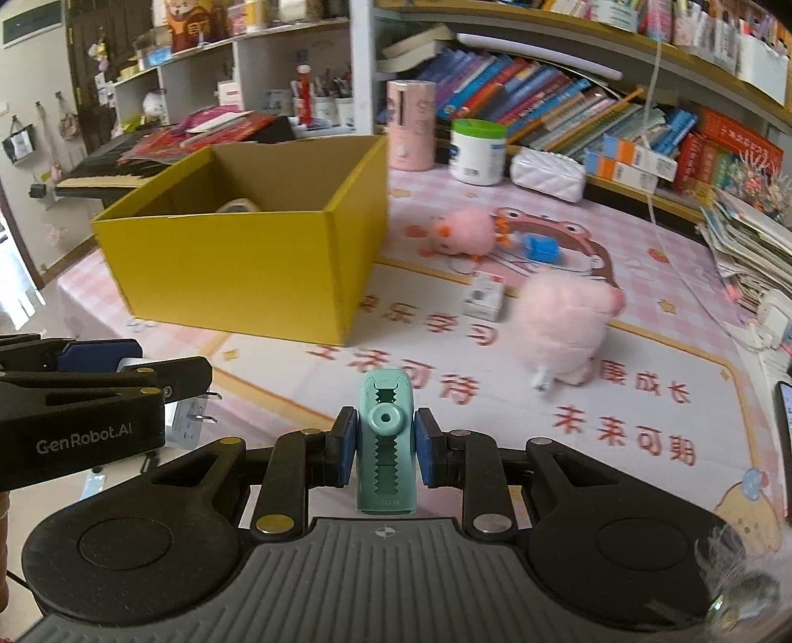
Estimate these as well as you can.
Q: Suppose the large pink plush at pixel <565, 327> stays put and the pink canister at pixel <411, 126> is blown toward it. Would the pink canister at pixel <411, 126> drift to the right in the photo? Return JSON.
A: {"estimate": "yes"}
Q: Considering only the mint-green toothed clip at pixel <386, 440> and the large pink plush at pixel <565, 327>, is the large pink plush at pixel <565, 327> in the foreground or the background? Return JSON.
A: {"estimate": "the background"}
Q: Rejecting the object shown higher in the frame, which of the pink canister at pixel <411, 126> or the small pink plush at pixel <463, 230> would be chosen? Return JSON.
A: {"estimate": "the small pink plush"}
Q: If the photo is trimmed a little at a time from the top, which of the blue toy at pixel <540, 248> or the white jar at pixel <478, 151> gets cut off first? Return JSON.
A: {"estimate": "the white jar"}
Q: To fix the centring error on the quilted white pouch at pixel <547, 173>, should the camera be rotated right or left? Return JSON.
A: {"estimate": "right"}
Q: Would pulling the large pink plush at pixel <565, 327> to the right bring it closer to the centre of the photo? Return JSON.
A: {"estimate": "no"}
